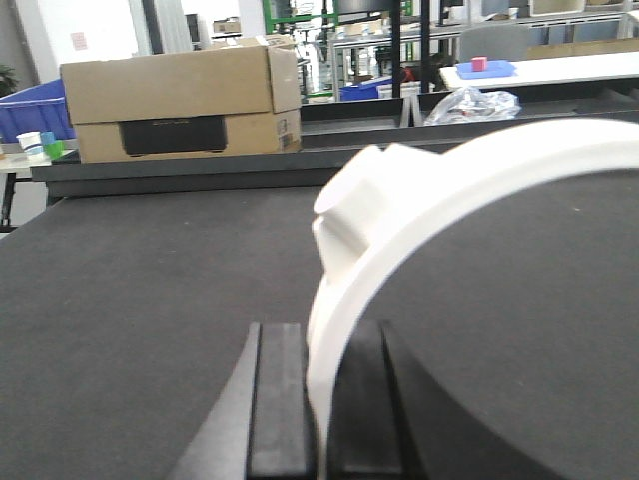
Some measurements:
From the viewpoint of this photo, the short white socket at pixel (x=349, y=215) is 8.8 centimetres away.
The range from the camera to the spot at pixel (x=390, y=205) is 8.4 centimetres.
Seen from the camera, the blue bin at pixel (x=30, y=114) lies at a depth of 168.3 centimetres.
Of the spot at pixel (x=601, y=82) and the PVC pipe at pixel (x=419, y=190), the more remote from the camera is the spot at pixel (x=601, y=82).
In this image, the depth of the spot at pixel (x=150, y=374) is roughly 56.6 centimetres.
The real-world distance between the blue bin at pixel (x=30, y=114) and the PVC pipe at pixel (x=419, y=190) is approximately 191.7 centimetres.
